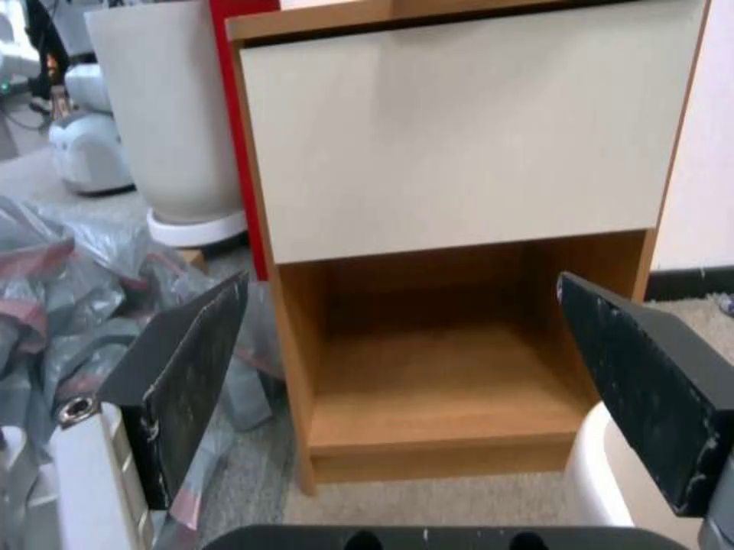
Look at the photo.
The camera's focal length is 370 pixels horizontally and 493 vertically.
### Is the spot at x=188, y=253 nearer to the camera than the spot at x=444, y=343, or the other way round? Tell me briefly.
the spot at x=444, y=343

### How far is the spot at x=302, y=131 away from the spot at x=481, y=260? Round it. Tell me briefly.
Best guess: 47 cm.

### which is nearer, the spot at x=657, y=327 or the spot at x=481, y=260
Answer in a sentence.
It's the spot at x=657, y=327.

### If I'm looking through this camera, how far away is the spot at x=302, y=131? Round it. Answer in a sentence.
It's 32 cm away.

### The spot at x=587, y=313 vs the spot at x=407, y=394, which is nearer the lens? Tell me briefly.
Closer: the spot at x=587, y=313

### Measure the spot at x=407, y=394 to the spot at x=587, y=313, straight line. Round it. Answer in a sentence.
The distance is about 44 cm.

